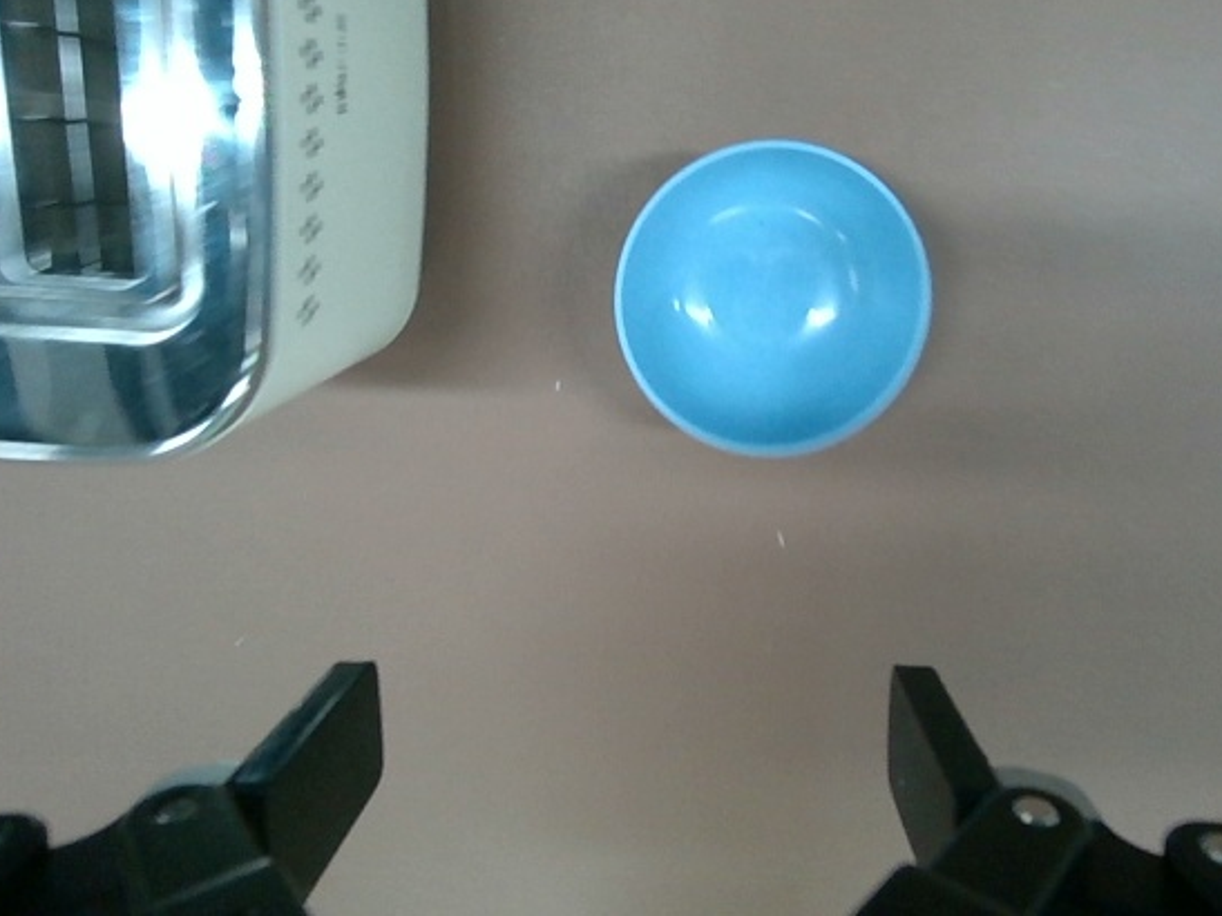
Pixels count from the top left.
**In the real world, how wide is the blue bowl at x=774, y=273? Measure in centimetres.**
around 13.7 centimetres

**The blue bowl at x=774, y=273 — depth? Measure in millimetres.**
around 403 millimetres

